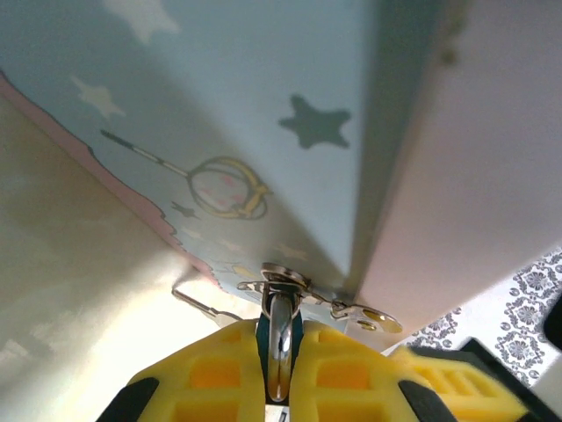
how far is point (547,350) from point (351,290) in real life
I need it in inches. 26.4 inches.
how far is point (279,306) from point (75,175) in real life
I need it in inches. 2.0 inches.
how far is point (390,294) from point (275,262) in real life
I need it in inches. 1.1 inches.
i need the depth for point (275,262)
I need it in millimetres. 86 millimetres.
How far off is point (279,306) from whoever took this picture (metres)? 0.080 metres.
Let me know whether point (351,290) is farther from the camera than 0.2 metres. Nope.
